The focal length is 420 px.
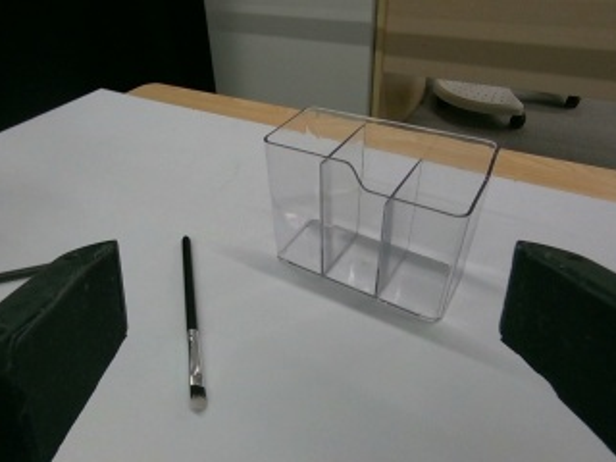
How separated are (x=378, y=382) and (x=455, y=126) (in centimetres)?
175.6

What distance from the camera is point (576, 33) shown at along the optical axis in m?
1.20

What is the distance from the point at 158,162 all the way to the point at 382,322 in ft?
1.00

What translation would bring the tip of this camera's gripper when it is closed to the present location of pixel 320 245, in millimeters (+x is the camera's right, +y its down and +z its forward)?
(8, 3, 175)

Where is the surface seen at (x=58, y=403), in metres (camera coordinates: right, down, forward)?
(-0.040, 0.028, 0.064)

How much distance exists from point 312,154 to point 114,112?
43.9 centimetres

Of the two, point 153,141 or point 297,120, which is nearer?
point 297,120

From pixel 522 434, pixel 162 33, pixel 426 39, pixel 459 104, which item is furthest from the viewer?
pixel 459 104

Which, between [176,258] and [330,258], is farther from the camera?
[176,258]

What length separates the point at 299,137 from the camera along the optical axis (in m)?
0.29

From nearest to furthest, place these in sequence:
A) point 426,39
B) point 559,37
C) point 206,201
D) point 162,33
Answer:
point 206,201 < point 559,37 < point 426,39 < point 162,33

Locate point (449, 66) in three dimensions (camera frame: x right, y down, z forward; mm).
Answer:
(456, -534, 1393)

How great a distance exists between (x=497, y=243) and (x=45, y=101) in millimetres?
1460

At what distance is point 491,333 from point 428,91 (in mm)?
1970

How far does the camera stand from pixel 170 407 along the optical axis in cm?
22.9

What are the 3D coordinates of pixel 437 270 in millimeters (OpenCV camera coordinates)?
(74, 23, 247)

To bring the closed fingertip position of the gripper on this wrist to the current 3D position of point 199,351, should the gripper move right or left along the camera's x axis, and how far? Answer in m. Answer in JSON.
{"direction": "left", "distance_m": 0.068}

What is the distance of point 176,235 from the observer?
34.9cm

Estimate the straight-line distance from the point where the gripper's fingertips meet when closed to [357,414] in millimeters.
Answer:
148

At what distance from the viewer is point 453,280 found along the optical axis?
0.832 feet

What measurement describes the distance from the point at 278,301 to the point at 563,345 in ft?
0.72

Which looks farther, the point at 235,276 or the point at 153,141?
the point at 153,141

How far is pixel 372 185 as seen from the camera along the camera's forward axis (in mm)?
308

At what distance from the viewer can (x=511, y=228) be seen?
343mm

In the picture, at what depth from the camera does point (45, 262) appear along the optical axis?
1.065 ft

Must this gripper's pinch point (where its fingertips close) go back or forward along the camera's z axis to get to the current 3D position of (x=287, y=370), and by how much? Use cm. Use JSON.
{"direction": "forward", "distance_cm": 13.4}

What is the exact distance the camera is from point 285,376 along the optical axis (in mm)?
244
